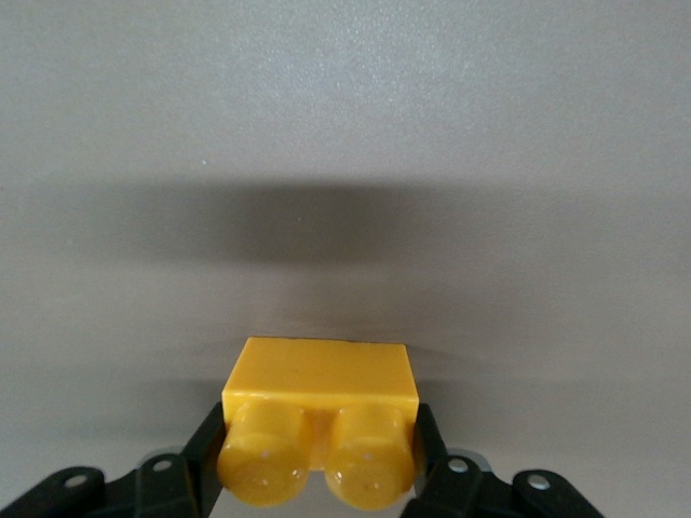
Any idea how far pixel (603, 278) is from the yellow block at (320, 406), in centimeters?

Approximately 11.4 centimeters.

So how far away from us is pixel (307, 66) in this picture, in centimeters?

It's 13.3 centimeters away.

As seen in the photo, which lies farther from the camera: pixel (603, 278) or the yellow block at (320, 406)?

Farther: pixel (603, 278)

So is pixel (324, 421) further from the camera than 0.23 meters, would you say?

no

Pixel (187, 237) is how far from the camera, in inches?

About 5.9 inches.

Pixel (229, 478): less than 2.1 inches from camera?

no

